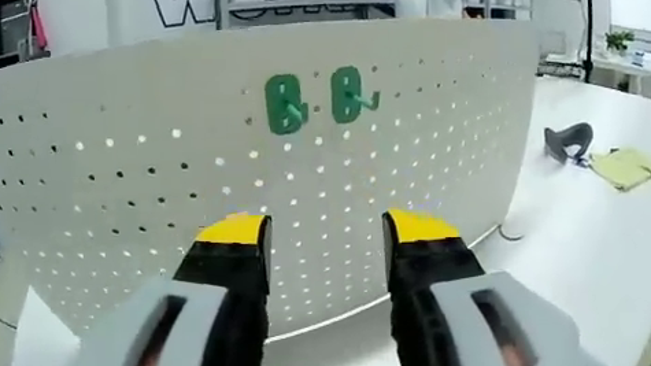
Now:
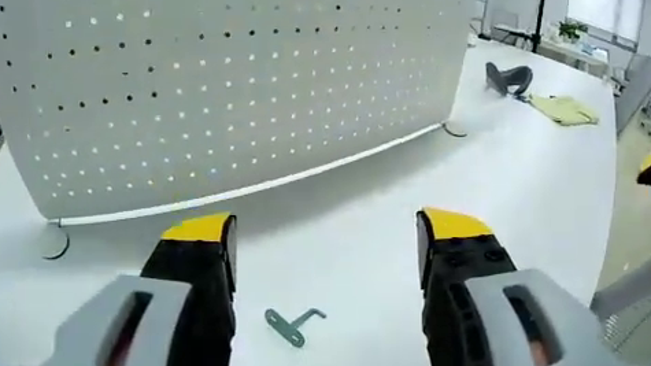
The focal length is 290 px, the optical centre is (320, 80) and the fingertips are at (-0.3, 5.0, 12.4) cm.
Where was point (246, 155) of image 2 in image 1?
[279, 303]
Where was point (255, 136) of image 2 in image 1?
[285, 291]
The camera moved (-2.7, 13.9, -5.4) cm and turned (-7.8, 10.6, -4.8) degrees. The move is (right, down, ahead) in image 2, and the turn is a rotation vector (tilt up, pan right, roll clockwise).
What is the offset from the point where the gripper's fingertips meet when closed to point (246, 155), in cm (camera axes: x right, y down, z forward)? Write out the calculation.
Same point in image 1: (279, 303)
Lens distortion: too large to triangulate
Depth by eye ≈ 32.5 cm
Right of the camera ≈ -8.8 cm
Down from the camera ≈ 8.9 cm
Offset = (right, down, depth) - fingertips = (-8.8, 8.9, 32.5) - (-0.3, 5.0, 12.4) = (-8.5, 3.9, 20.1) cm
Between the fingers? no
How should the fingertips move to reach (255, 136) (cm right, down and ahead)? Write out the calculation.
Same point in image 1: (285, 291)
Lens distortion: too large to triangulate
Depth by eye ≈ 32.4 cm
Right of the camera ≈ -7.5 cm
Down from the camera ≈ 6.5 cm
Offset = (right, down, depth) - fingertips = (-7.5, 6.5, 32.4) - (-0.3, 5.0, 12.4) = (-7.2, 1.5, 20.0) cm
Between the fingers? no
